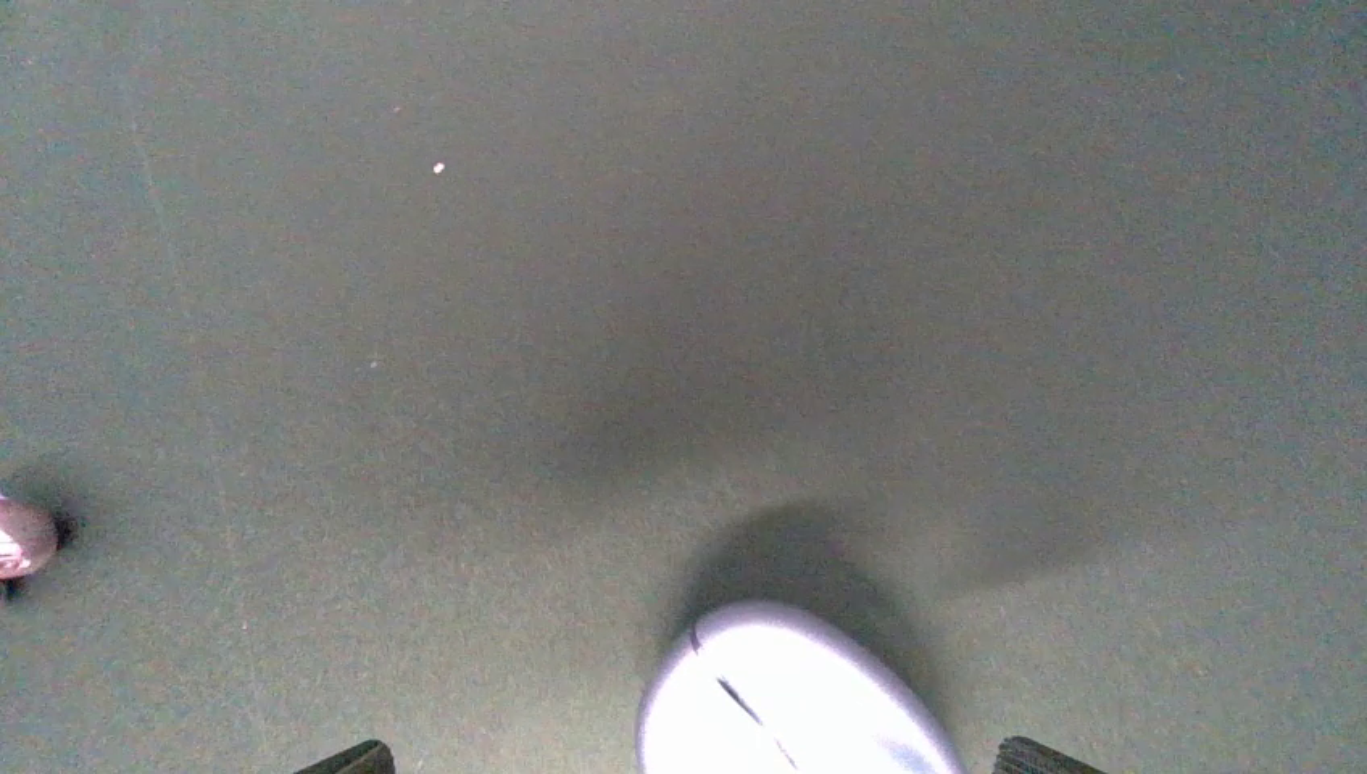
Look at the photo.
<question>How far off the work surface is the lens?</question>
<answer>15.1 cm.</answer>
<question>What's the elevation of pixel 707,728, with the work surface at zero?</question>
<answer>2.9 cm.</answer>
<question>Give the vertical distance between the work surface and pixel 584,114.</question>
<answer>0.0 cm.</answer>
